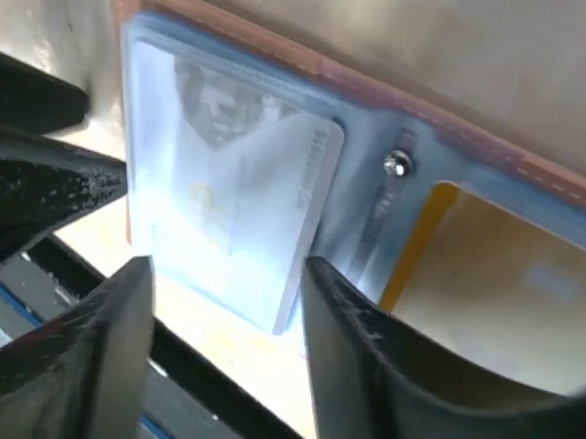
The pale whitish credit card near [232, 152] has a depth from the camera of 0.140 meters.
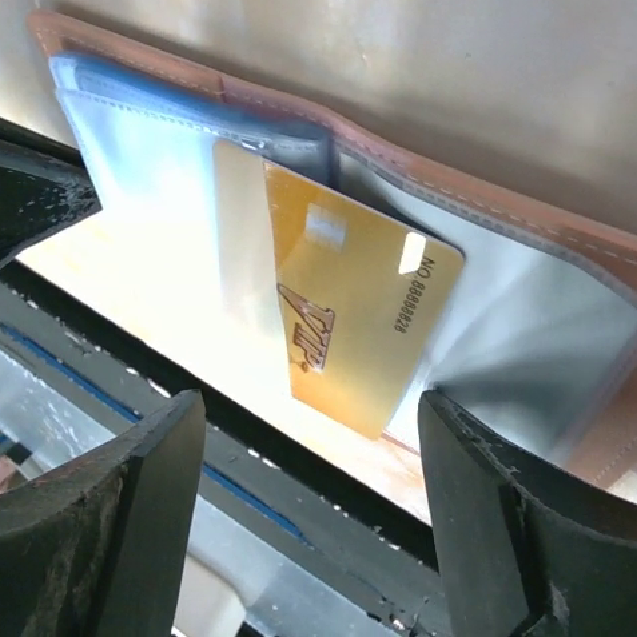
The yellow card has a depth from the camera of 0.118 meters.
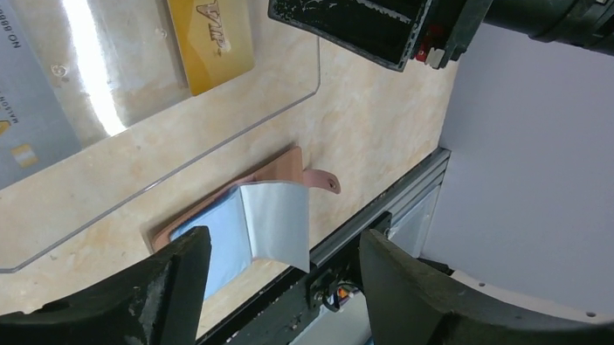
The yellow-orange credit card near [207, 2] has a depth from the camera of 0.230 meters.
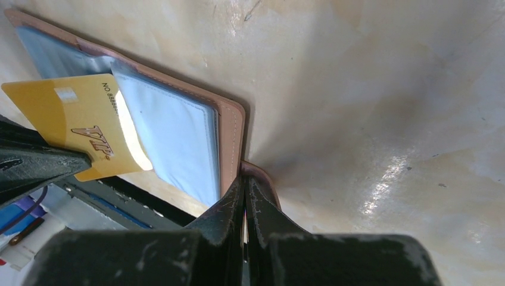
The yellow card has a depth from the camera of 0.145 meters.
